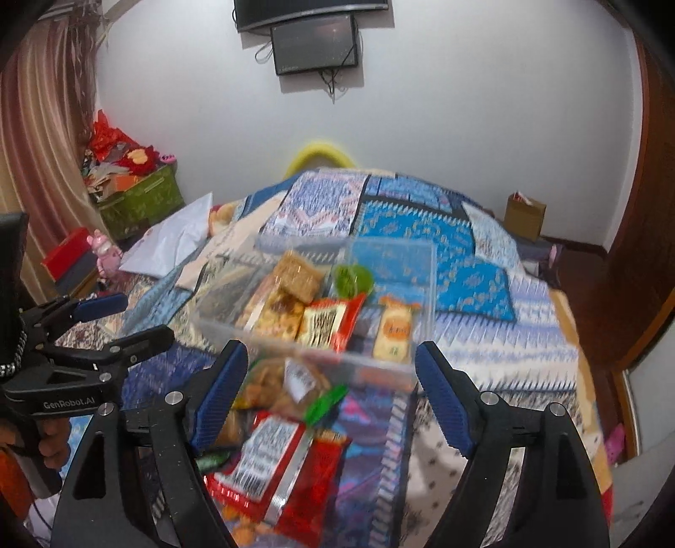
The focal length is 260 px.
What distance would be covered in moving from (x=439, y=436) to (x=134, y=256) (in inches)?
43.34

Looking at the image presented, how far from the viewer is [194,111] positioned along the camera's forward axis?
1149mm

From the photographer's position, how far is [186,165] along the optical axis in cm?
139.8

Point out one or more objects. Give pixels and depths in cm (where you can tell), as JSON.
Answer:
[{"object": "red packet", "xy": [329, 322], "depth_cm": 26.9}, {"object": "brown snack block", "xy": [297, 274], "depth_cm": 28.9}, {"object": "patchwork bedspread", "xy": [476, 287], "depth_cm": 32.5}, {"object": "green jelly cup", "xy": [352, 279], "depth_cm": 30.2}, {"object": "clear plastic bin", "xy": [422, 269]}]

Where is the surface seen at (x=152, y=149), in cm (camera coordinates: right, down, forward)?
(-115.3, -84.4, 124.8)

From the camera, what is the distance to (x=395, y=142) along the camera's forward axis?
3.791 feet

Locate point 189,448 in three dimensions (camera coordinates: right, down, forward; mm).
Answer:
(-39, 47, 54)

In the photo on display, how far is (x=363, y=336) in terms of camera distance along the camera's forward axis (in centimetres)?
29.8

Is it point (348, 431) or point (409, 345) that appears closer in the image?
point (348, 431)

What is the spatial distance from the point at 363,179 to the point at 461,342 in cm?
42.4

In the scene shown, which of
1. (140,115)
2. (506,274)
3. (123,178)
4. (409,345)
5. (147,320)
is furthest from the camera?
(140,115)

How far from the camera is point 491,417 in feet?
0.199

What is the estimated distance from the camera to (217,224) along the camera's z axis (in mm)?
768

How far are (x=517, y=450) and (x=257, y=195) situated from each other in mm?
789

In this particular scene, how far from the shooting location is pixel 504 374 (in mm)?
214

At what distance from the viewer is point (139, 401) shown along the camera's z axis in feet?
0.788

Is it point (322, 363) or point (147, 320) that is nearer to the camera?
point (322, 363)

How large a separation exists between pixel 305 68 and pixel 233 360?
1.286m
